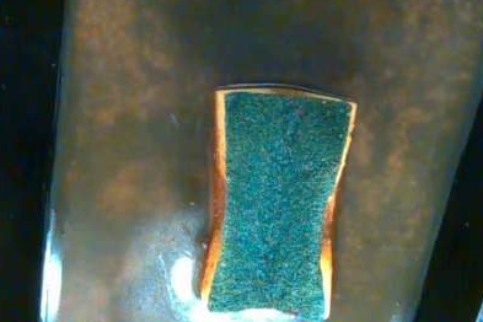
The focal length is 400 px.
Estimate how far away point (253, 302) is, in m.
0.158
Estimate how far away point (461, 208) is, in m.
0.167
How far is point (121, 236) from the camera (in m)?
0.181
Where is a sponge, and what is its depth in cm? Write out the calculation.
Location: (283, 124)
Endpoints: (212, 194), (333, 209)
Span in pixels = √((333 − 212)² + (209 − 194)²) = 122 px
True span ≈ 4.7 cm
Depth = focal length × true span / span in pixels = 400 × 4.7 / 122 = 15.4 cm
